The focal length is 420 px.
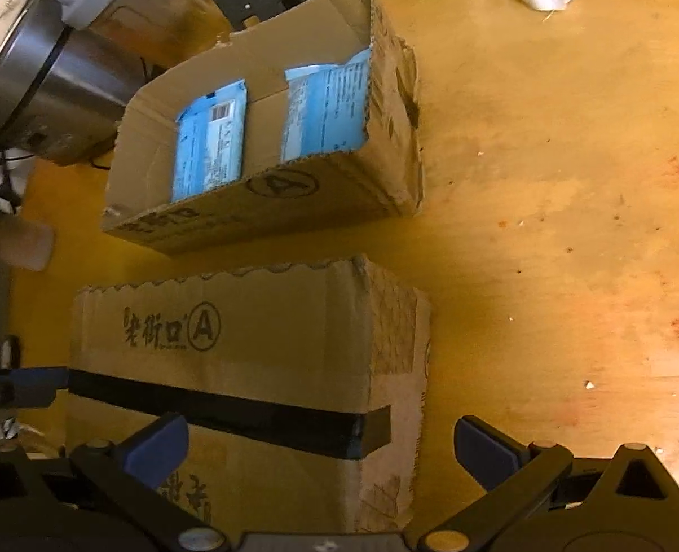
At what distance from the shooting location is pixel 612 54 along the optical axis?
20.0 centimetres

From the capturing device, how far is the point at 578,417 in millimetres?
175

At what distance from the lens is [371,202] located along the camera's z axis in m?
0.23

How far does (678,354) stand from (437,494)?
14.8 cm

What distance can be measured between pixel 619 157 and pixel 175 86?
0.32 m

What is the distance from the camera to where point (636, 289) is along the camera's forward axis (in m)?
0.17

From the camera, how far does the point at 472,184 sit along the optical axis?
23.1 cm

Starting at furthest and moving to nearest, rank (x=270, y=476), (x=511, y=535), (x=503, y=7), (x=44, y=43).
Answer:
1. (x=44, y=43)
2. (x=503, y=7)
3. (x=270, y=476)
4. (x=511, y=535)

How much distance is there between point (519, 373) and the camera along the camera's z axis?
19.5cm

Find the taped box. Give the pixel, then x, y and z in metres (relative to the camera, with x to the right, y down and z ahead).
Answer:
(234, 382), at (-0.040, 0.041, 0.153)

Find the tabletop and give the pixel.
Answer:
[578, 219]

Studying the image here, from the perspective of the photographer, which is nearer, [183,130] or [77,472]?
[77,472]

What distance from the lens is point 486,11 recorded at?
25.1 cm

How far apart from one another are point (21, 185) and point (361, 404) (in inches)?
37.72

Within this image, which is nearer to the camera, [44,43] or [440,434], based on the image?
[440,434]

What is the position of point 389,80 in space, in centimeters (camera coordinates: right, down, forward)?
(2.7, -10.4, 20.4)

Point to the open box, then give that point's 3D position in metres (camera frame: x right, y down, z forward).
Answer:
(268, 123), at (-0.055, -0.123, 0.318)

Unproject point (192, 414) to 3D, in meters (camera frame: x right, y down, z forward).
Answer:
(-0.062, 0.058, 0.163)

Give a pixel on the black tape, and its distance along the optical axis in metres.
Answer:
(234, 411), 0.154 metres

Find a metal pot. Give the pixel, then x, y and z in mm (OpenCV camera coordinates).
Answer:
(37,78), at (-278, -197, 286)

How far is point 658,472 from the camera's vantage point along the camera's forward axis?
0.213 feet

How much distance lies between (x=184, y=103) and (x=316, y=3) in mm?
157
